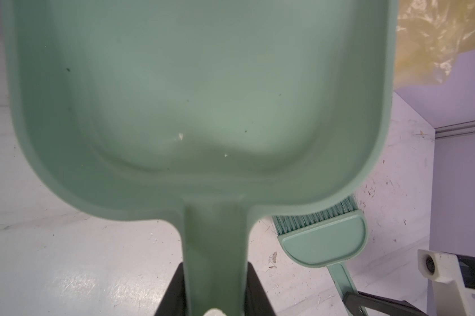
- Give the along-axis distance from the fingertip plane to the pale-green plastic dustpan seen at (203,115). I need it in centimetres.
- 2.9 centimetres or so.
